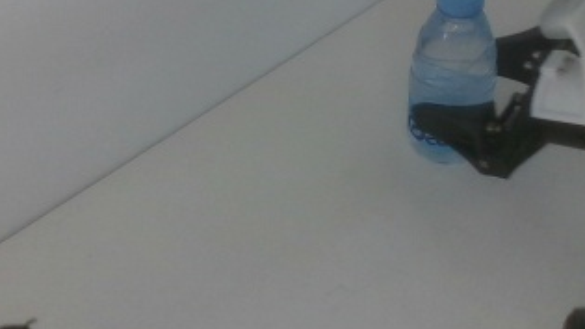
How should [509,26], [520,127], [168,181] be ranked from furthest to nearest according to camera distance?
[509,26] > [168,181] > [520,127]

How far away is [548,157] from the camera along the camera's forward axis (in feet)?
2.27

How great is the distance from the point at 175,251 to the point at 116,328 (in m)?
0.08

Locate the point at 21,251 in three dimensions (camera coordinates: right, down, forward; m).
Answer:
(-0.220, 0.071, 0.678)

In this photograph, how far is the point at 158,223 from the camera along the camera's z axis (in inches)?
27.07

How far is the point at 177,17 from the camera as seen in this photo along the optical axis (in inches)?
26.56

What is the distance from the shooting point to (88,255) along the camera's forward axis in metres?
0.67

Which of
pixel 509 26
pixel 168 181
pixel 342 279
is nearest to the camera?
pixel 342 279

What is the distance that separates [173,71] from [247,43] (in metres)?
0.08

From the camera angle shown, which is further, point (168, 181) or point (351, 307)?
point (168, 181)

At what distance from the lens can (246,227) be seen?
26.78 inches

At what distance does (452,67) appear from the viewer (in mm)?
605

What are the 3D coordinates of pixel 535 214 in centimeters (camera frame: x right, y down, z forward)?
(18.9, 3.9, 65.9)

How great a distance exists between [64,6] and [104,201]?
181 millimetres

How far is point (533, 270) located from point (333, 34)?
30.6 cm

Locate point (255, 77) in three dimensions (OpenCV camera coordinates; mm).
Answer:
(-35, -81, 782)

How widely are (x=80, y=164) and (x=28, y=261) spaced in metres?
0.09

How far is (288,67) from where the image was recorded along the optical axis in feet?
2.58

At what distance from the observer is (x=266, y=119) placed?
0.75 meters

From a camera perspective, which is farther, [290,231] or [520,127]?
[290,231]

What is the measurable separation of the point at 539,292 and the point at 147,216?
1.026ft

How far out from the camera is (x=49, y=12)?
589 mm

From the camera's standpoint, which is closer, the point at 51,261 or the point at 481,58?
the point at 481,58
